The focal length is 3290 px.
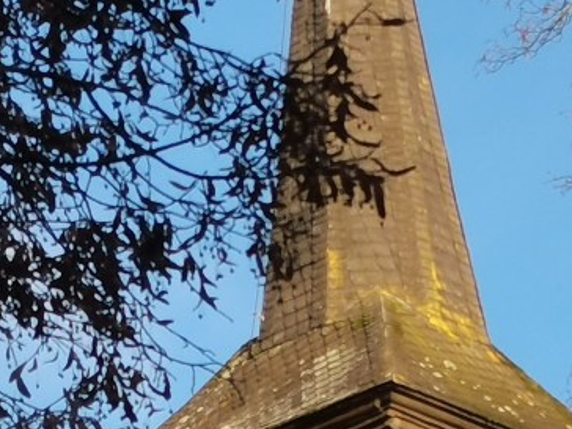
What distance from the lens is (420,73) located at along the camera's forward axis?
31305 millimetres

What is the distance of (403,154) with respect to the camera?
99.8 feet

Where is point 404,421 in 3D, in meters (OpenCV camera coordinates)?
(0.99, 1.73, 27.33)

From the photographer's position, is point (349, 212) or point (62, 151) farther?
point (349, 212)

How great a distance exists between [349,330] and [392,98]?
8.60ft

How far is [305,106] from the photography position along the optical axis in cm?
1019

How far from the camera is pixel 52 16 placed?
9863 millimetres

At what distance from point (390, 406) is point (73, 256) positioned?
17.0 meters

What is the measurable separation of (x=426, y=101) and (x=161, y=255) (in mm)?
21032

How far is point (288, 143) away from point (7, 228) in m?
0.93

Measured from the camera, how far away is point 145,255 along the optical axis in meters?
10.2

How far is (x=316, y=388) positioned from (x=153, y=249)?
1797cm

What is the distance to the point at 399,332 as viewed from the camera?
28618mm

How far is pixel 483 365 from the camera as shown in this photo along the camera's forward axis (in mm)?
29307

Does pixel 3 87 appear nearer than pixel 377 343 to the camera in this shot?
Yes

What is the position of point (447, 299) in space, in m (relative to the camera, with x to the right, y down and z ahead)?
(1.46, 0.77, 29.80)

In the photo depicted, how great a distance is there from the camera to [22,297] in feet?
34.1

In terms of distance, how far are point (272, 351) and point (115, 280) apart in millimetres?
18992

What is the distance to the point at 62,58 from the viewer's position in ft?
32.9

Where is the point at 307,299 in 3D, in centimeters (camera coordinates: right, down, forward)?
(19, 76, 2945)
